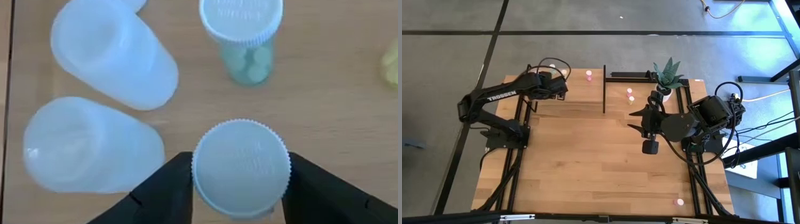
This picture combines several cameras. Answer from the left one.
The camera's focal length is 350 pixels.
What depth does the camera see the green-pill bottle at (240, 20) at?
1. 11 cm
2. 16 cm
1. 11 cm

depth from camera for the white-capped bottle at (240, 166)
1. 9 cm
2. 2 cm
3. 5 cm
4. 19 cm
1. 9 cm

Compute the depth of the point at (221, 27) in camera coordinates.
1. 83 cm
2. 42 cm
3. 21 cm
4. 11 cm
4. 11 cm

